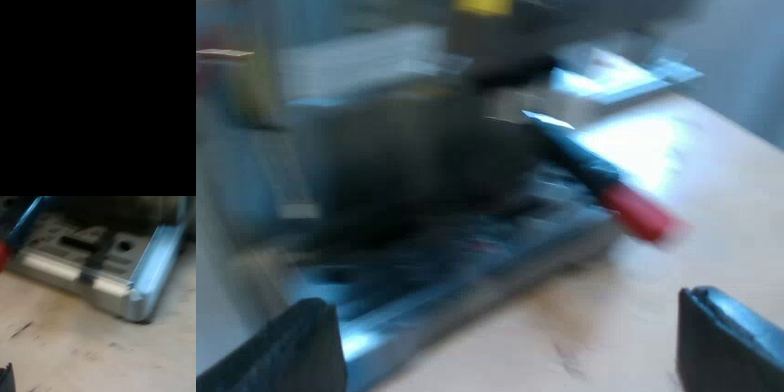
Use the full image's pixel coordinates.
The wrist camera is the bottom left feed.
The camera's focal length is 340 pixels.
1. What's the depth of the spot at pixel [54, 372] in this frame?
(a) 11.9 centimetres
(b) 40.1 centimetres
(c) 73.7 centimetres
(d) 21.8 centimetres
(b)
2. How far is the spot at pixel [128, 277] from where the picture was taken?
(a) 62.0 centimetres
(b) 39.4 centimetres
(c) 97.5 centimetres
(b)
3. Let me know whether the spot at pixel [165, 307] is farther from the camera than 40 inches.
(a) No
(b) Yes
(a)
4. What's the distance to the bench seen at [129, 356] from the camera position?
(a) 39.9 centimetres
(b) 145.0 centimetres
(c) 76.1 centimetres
(a)
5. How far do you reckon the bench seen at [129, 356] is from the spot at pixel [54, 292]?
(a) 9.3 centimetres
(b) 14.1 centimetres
(b)
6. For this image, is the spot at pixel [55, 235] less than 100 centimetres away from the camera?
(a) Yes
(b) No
(a)
